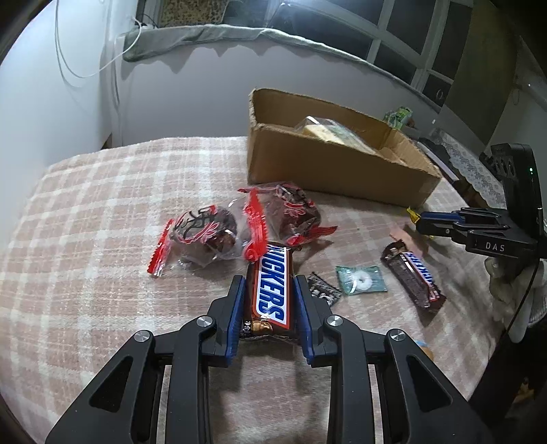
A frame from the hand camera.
[request] What distance is the open cardboard box seen at (x=328, y=171) from the camera at in mm? If something is missing from the image, reply 'can't see it'.
[reply] That's 198mm.
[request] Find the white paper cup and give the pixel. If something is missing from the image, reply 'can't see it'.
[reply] can't see it
